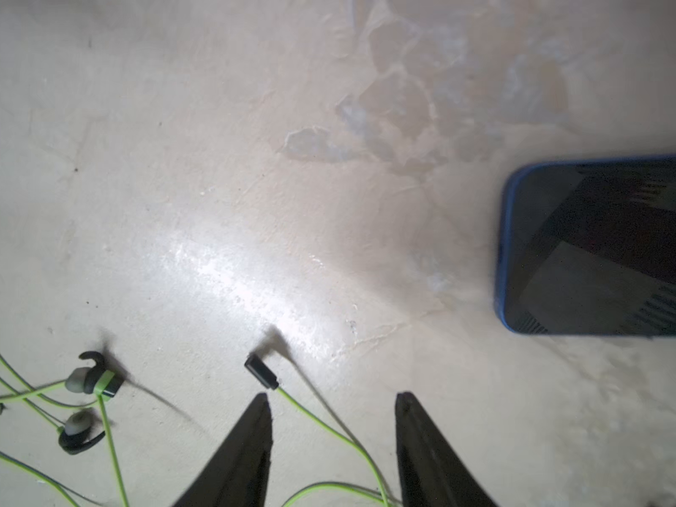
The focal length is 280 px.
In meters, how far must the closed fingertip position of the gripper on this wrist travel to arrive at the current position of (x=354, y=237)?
0.072

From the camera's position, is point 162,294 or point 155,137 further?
point 162,294

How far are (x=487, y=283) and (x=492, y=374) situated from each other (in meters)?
0.047

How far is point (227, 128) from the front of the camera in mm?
131

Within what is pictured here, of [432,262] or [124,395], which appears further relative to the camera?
[124,395]

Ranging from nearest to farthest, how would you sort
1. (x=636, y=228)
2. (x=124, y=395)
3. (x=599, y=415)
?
(x=636, y=228), (x=599, y=415), (x=124, y=395)

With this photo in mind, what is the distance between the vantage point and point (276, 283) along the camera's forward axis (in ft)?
0.486

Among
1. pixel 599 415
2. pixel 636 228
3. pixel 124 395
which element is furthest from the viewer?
pixel 124 395

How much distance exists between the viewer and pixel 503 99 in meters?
0.118

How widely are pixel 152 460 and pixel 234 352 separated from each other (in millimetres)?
105

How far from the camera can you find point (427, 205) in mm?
131

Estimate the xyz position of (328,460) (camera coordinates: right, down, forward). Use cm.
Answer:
(-0.6, 11.7, 17.4)

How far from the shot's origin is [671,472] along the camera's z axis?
153 millimetres

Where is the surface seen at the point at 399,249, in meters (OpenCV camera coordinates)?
(0.029, -0.002, 0.137)

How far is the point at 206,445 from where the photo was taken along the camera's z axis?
181mm

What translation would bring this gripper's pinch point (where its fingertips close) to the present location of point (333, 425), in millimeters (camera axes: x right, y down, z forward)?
(-2, 44, 71)

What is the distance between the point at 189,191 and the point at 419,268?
0.391ft

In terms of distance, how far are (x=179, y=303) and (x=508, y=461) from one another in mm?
201

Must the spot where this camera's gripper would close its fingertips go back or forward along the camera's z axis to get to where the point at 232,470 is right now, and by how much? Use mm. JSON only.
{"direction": "back", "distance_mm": 32}

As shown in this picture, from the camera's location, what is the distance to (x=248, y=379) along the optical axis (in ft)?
0.541

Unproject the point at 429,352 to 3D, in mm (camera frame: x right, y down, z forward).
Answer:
(48, 48, 149)

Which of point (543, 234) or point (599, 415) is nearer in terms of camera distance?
point (543, 234)

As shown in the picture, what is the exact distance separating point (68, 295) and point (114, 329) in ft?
0.104

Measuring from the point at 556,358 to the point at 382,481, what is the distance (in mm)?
118

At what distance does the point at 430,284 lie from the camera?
0.140 meters

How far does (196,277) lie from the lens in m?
0.152

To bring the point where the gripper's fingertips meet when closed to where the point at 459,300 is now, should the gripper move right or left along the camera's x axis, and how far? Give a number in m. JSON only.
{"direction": "right", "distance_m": 0.060}
